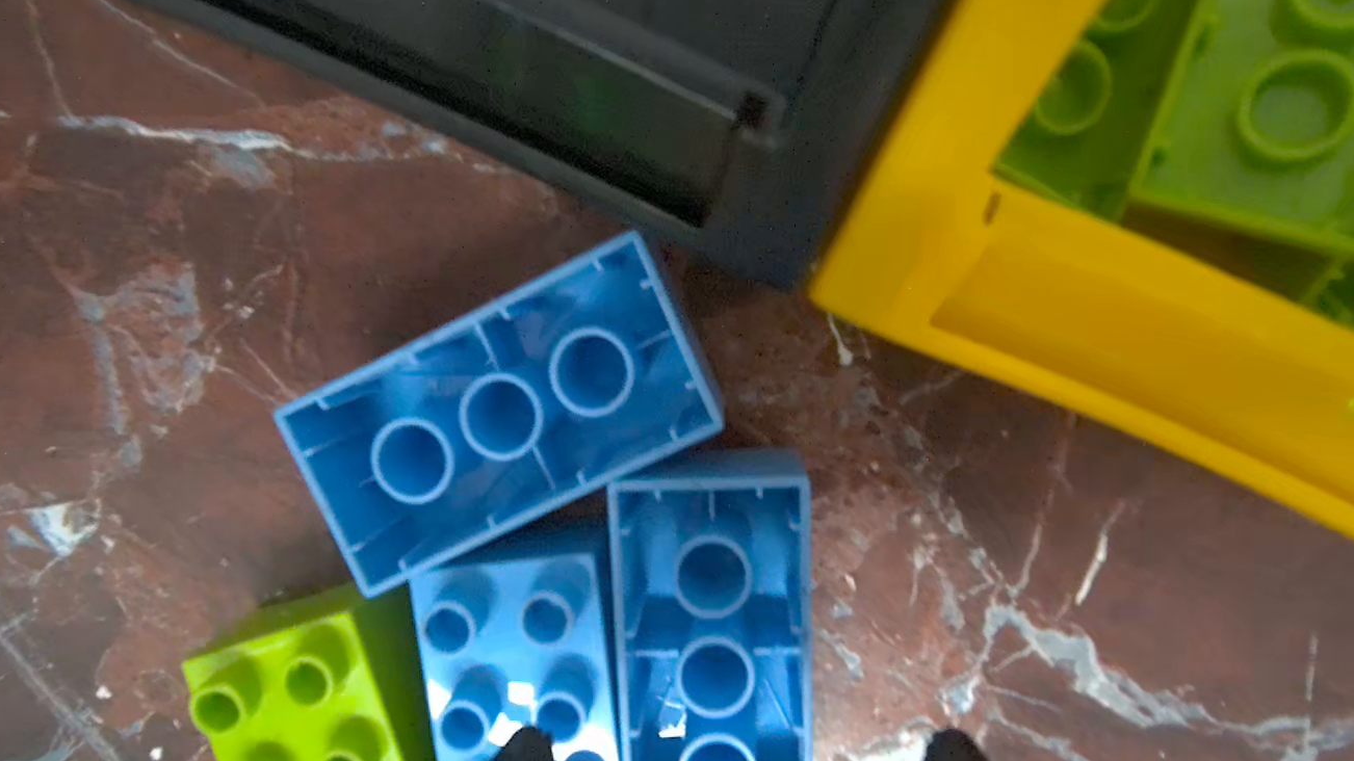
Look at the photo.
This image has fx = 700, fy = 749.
Input: Longest side of the blue lego located at (550, 391) — how long? (in millimeters)
Output: 65 mm
Input: the blue lego located at (550, 391) how wide
(in millimeters)
Output: 31 mm
Input: Please tell me the depth of the blue brick located at (516, 607) as seen from the camera. (in millimeters)
Output: 118 mm
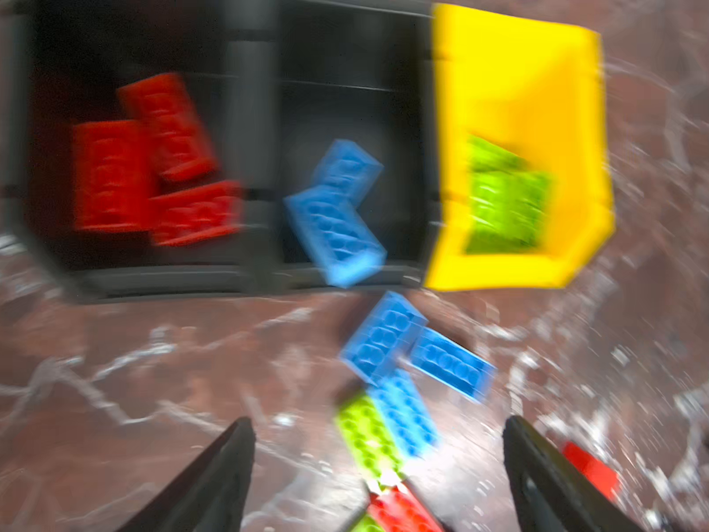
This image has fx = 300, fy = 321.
Input: Longest side of the lime green brick located at (368, 436) — how long? (in millimeters)
Output: 58 mm
Input: the lime green brick located at (368, 436) how wide
(in millimeters)
Output: 32 mm
Input: Please tell me the depth of the yellow bin as seen from the camera. (in millimeters)
Output: 247 mm
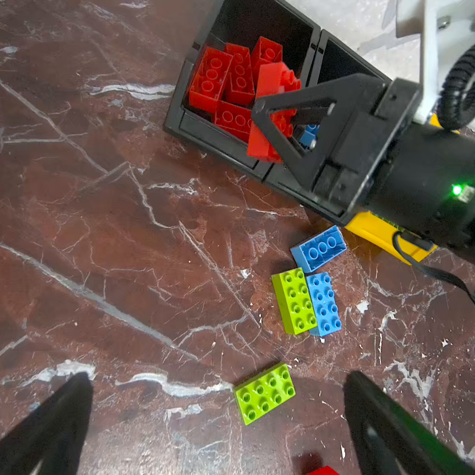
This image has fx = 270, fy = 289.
Input: the blue studded plastic brick located at (318, 249) how wide
(in millimeters)
Output: 33 mm
Input: Please tell me the depth of the lime green brick located at (268, 390) as seen from the camera. (in millimeters)
Output: 276 mm
